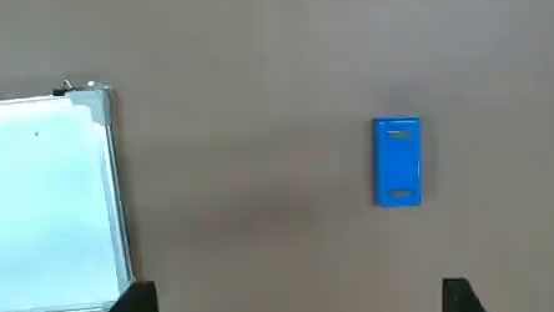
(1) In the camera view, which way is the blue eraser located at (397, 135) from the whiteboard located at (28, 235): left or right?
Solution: right
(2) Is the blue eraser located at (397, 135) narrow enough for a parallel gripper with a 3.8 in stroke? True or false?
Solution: true
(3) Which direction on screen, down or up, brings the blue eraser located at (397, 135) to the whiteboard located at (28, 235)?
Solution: down
